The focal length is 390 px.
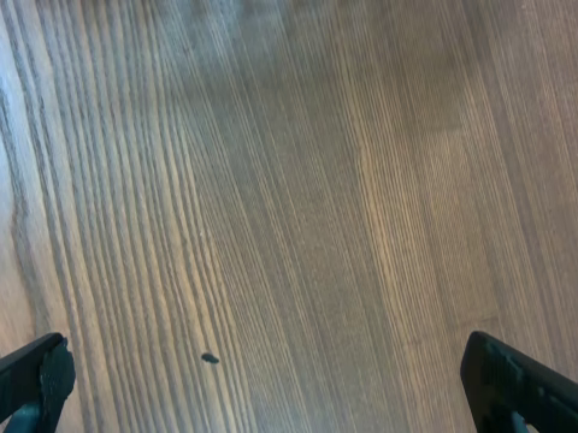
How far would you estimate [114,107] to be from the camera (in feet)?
0.840

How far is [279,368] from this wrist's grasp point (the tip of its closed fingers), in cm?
21.4

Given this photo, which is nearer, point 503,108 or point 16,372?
point 16,372

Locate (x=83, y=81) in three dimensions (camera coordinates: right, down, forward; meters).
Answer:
(-0.136, -0.090, 0.250)

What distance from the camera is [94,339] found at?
10.08 inches

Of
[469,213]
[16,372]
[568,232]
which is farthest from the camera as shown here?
[568,232]

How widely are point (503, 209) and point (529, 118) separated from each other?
8.4cm

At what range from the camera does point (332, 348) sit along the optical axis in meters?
0.304

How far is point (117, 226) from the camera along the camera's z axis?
10.17 inches

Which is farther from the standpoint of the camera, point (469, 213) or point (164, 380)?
point (469, 213)

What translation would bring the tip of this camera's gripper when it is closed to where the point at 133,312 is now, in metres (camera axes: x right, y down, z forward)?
(-0.101, 0.032, 0.167)

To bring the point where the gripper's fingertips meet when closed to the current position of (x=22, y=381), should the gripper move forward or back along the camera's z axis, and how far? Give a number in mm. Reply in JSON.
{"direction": "back", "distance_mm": 20}

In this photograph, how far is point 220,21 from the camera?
27.4 centimetres

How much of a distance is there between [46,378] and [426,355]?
0.307m

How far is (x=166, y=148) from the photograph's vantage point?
266 mm

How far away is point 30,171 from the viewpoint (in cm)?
24.3

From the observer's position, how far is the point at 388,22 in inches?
12.26

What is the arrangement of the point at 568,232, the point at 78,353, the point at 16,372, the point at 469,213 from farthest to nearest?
the point at 568,232
the point at 469,213
the point at 78,353
the point at 16,372

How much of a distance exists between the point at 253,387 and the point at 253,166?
0.163m

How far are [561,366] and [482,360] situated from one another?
363 millimetres

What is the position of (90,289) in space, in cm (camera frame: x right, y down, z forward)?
(-13.3, 4.9, 25.5)

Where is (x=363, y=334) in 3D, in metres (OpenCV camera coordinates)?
(0.058, 0.094, 0.311)

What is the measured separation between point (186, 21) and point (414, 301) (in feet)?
0.902

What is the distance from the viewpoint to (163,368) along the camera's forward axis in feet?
0.882

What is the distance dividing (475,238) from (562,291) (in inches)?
4.27

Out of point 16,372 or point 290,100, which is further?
point 290,100

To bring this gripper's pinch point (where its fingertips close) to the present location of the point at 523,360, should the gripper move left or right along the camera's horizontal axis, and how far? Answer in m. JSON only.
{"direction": "right", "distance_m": 0.052}
